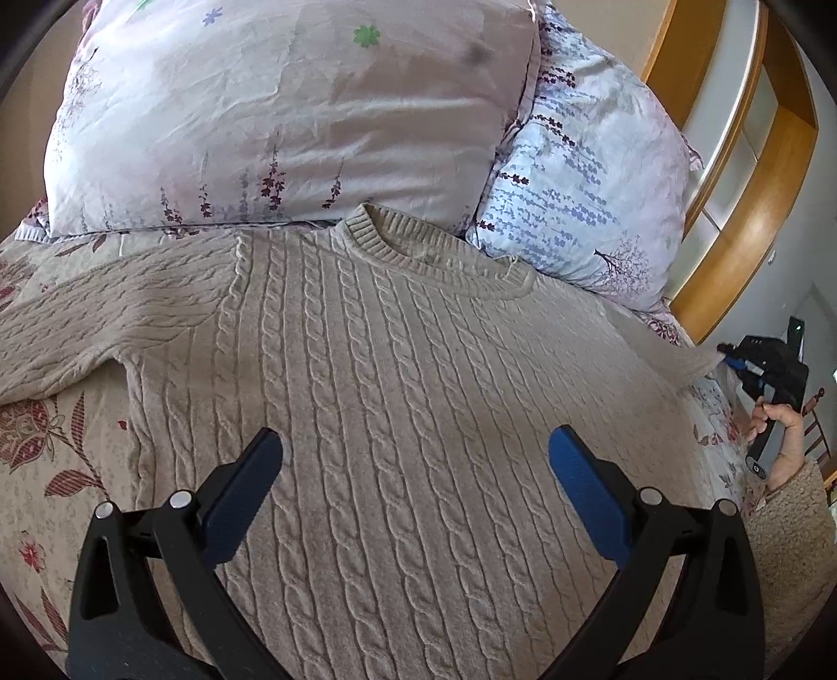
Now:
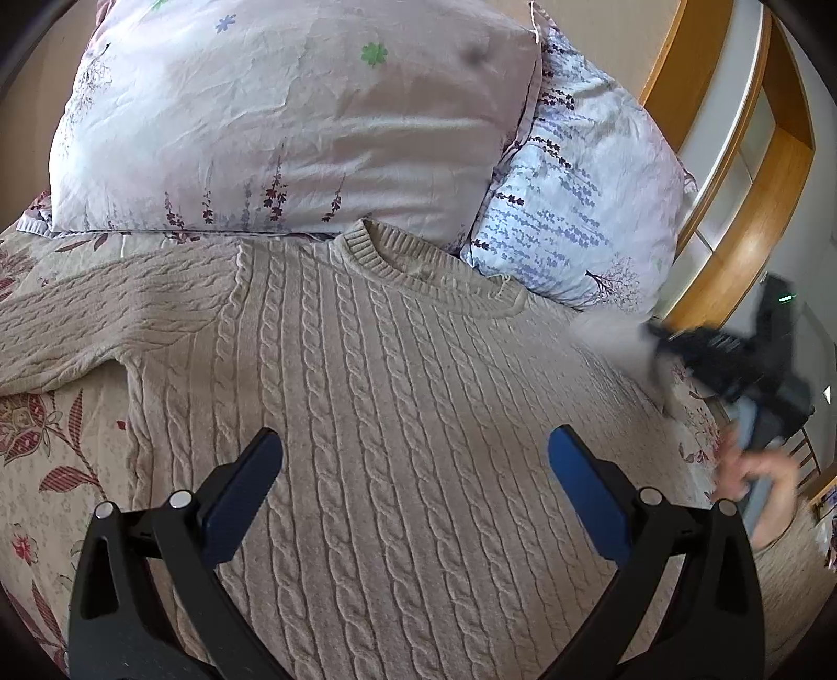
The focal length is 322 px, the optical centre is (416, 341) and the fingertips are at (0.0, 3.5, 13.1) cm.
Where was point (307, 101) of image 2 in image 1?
[300, 86]
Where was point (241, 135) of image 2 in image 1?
[234, 125]
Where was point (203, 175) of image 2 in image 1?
[197, 168]
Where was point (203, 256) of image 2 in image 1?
[202, 250]
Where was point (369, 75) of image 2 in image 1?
[363, 57]
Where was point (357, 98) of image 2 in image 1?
[351, 81]
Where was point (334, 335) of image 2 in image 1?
[338, 322]
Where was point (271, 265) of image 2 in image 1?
[271, 254]
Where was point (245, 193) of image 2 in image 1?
[242, 184]
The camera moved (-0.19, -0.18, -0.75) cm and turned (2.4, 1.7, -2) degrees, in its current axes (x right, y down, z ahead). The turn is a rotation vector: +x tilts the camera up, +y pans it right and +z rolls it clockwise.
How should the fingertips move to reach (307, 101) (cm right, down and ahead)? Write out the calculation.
Same point in image 1: (300, 86)
Lens distortion: too large to triangulate
Depth by eye ~ 18.9 cm
Right of the camera ~ -8.5 cm
Down from the camera ~ -18.8 cm
Offset = (right, down, depth) - fingertips = (-8.5, -18.8, 18.9) - (0.0, 3.5, 13.1) = (-8.5, -22.3, 5.8) cm
Between the fingers? no
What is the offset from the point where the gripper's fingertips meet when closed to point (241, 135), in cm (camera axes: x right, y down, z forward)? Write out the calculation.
Same point in image 1: (234, 125)
Lens distortion: too large to triangulate
Depth by eye ~ 18.6 cm
Right of the camera ~ -13.7 cm
Down from the camera ~ -16.2 cm
Offset = (right, down, depth) - fingertips = (-13.7, -16.2, 18.6) - (0.0, 3.5, 13.1) = (-13.7, -19.7, 5.5) cm
Between the fingers? no
